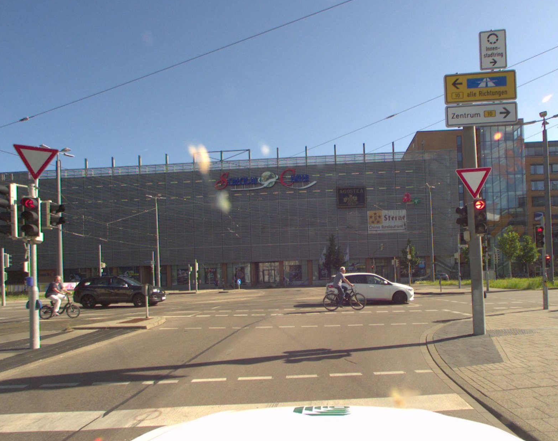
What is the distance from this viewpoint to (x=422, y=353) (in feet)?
20.1

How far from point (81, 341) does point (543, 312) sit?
13.8 metres

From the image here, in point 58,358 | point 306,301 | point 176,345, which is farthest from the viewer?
point 306,301

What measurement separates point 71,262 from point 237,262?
31.8 m

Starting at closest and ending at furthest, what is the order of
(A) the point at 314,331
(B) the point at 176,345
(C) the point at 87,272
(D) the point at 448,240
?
(B) the point at 176,345 < (A) the point at 314,331 < (D) the point at 448,240 < (C) the point at 87,272

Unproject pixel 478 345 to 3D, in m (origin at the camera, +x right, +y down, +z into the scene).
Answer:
(4.03, 2.46, 6.31)

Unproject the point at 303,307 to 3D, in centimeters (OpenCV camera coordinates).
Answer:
(118, 399, 1572)

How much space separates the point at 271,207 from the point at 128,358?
58.9m

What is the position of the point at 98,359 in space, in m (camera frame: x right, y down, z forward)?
(-3.34, 2.58, 6.52)

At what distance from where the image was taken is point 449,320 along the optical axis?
10137 millimetres

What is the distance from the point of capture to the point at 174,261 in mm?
66814

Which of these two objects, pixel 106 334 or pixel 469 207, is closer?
pixel 106 334

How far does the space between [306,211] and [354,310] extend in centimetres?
5082

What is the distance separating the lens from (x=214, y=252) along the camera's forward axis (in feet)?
216

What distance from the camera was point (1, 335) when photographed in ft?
33.1

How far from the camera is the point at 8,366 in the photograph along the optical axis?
6230 mm

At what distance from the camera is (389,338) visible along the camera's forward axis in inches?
300

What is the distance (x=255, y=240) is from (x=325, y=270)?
14.0 metres

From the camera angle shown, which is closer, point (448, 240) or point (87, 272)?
point (448, 240)

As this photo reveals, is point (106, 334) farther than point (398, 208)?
No

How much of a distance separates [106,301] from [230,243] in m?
46.0

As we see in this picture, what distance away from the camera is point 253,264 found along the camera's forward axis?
212 ft

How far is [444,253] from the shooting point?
58707 mm
